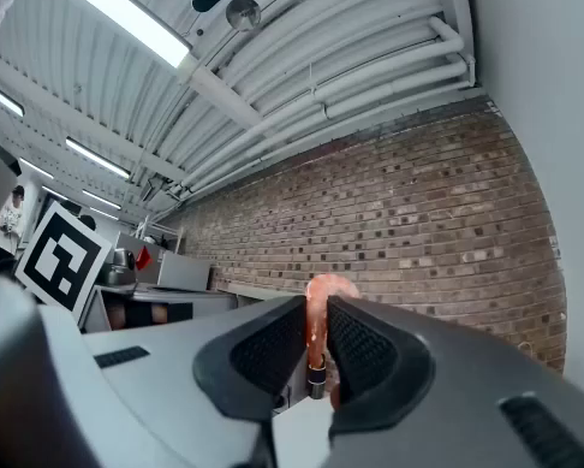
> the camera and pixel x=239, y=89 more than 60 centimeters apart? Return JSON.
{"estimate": true}
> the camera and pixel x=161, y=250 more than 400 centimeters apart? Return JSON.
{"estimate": false}
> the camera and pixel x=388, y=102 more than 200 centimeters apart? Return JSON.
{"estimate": false}
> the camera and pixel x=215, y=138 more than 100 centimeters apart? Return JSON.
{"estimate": true}
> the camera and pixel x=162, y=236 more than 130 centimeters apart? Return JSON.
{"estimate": true}
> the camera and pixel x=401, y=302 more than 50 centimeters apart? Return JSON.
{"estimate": true}
